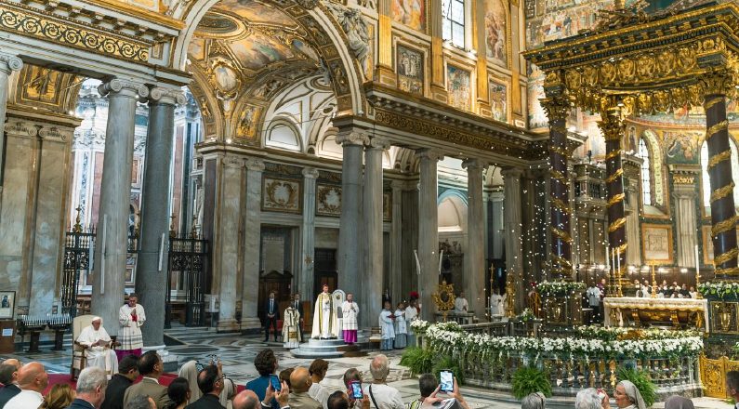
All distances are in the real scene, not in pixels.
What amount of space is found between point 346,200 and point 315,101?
25.9 ft

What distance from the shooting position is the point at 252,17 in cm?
1758

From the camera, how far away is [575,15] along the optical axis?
22688 mm

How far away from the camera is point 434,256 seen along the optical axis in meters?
18.7

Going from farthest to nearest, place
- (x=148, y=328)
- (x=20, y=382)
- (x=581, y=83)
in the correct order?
(x=581, y=83), (x=148, y=328), (x=20, y=382)

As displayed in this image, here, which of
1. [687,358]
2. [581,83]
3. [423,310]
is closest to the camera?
[687,358]

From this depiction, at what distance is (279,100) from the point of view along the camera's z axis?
22.8 metres

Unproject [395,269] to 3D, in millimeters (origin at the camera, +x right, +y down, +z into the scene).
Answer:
(1103, 2737, 25734)

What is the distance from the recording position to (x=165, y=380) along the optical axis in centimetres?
983

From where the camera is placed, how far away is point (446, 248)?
27156 millimetres

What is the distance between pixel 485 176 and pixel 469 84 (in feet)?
24.0

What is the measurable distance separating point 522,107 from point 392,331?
10933 millimetres

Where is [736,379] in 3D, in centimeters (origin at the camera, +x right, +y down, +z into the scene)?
(282, 135, 467)

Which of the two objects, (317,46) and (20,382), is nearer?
(20,382)

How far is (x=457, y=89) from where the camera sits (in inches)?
808

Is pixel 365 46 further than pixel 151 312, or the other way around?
pixel 365 46

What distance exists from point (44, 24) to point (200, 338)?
34.9 ft

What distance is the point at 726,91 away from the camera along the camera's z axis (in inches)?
510

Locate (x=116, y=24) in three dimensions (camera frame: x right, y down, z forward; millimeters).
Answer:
(-4949, -3521, 11891)

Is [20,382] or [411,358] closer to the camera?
[20,382]

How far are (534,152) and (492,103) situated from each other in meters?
2.93

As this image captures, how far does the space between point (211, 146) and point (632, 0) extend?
1660 cm

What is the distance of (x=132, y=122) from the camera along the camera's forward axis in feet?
39.9
